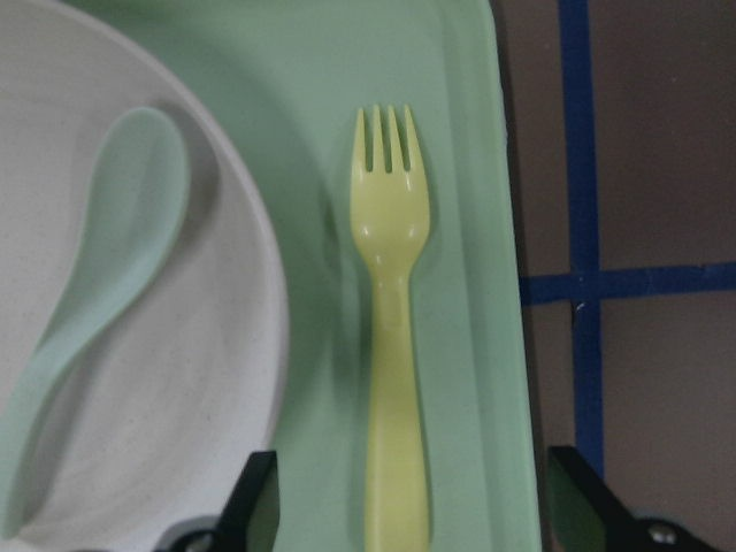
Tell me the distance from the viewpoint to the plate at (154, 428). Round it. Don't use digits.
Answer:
Seven inches.
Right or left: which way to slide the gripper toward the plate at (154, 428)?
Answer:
Left.
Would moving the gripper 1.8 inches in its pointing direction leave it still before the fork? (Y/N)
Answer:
N.
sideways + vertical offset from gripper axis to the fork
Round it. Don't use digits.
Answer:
Left by zero inches, then up by three inches.
